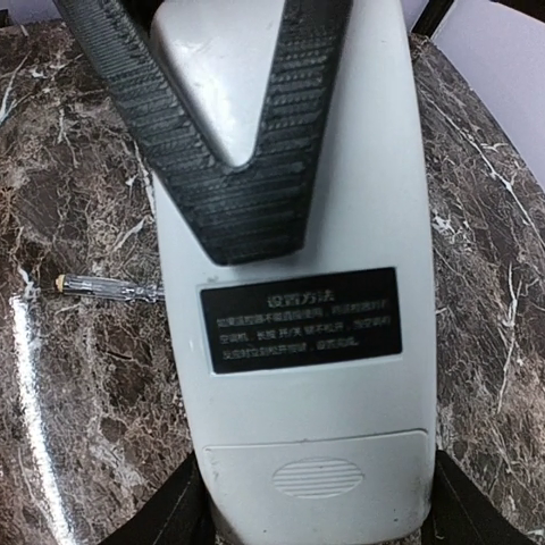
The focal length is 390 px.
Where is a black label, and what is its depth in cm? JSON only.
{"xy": [302, 319], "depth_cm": 7.0}
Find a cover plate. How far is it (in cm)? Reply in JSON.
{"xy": [318, 477], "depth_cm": 7.5}
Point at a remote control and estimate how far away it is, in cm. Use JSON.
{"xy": [358, 193], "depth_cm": 6.8}
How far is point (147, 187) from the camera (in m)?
0.291
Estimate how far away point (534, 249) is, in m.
0.426
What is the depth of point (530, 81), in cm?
49.8
